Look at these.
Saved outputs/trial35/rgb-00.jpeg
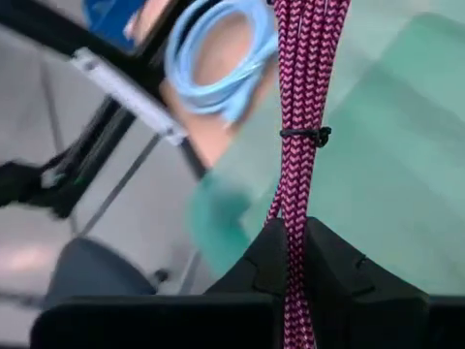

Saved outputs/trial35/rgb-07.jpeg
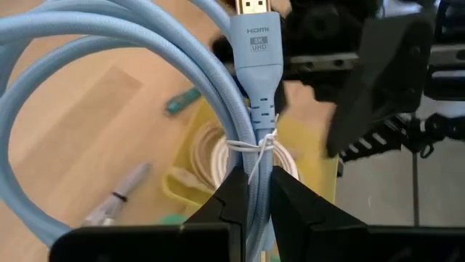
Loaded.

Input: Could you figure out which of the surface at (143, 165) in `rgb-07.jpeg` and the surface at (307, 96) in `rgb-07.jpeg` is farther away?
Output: surface at (307, 96) in `rgb-07.jpeg`
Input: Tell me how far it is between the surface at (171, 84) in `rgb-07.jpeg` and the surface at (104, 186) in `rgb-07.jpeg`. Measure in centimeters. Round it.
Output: 18
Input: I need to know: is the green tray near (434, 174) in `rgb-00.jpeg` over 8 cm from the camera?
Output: yes
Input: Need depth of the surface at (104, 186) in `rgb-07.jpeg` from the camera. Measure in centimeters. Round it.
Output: 29
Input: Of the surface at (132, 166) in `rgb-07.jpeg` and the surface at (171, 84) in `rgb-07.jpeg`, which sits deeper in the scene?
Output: surface at (171, 84) in `rgb-07.jpeg`
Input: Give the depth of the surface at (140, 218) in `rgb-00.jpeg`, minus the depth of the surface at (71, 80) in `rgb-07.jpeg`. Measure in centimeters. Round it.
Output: 155
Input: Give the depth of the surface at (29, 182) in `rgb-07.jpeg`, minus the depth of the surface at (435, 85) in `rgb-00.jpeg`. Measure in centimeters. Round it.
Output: 5
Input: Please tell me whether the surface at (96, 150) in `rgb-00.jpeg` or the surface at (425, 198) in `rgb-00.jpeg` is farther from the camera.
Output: surface at (96, 150) in `rgb-00.jpeg`
